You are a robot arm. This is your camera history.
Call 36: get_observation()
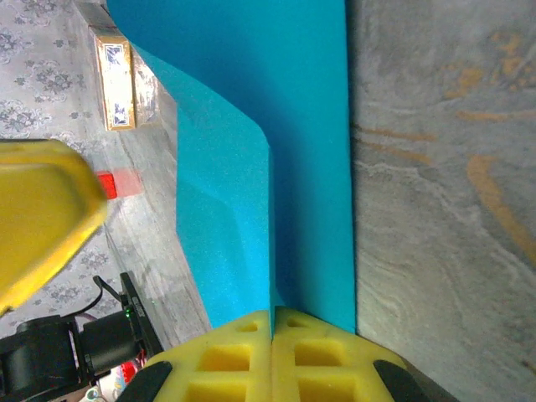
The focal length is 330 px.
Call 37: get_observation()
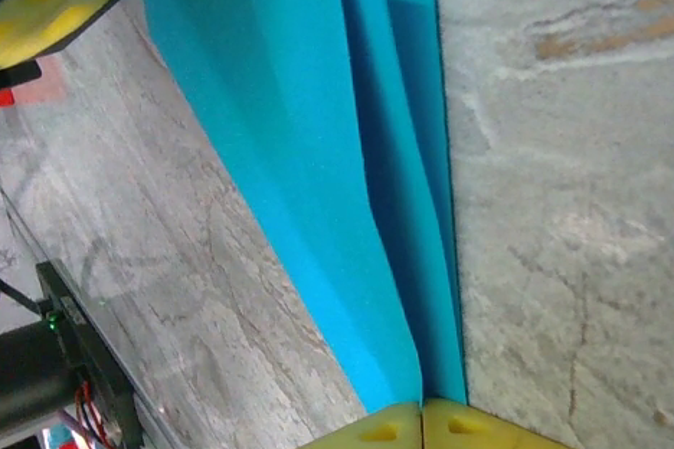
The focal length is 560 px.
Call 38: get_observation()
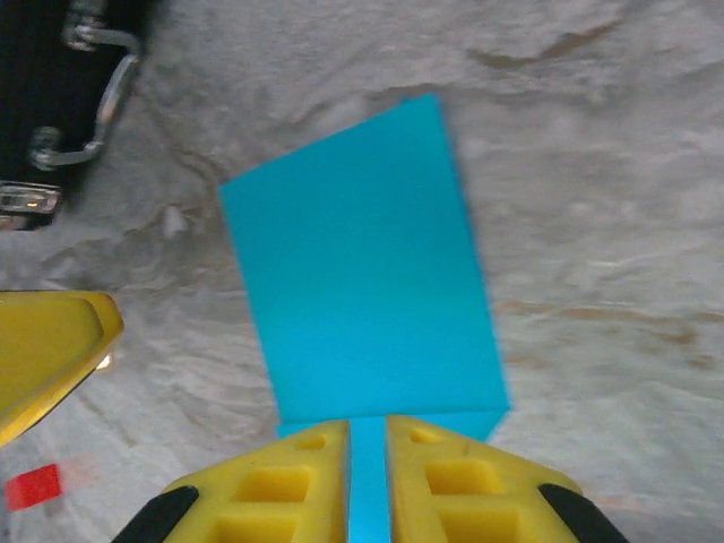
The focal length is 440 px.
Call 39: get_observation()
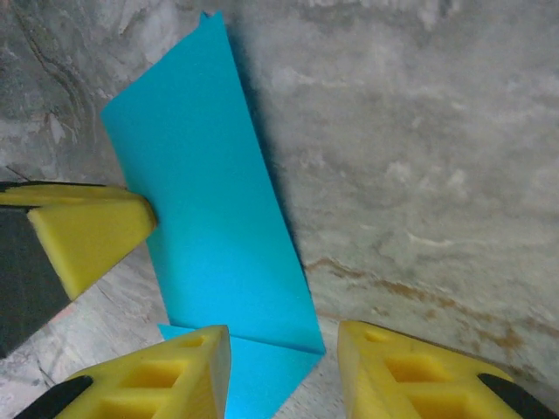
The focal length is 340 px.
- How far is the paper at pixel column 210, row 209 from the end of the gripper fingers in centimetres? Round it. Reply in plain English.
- From the end effector fingertips to the paper at pixel column 210, row 209 it is 5 centimeters.
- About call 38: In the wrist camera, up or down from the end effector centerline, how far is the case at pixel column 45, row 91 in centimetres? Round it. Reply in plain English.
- According to the wrist camera, the case at pixel column 45, row 91 sits relative to the claw's center line at 6 centimeters up.
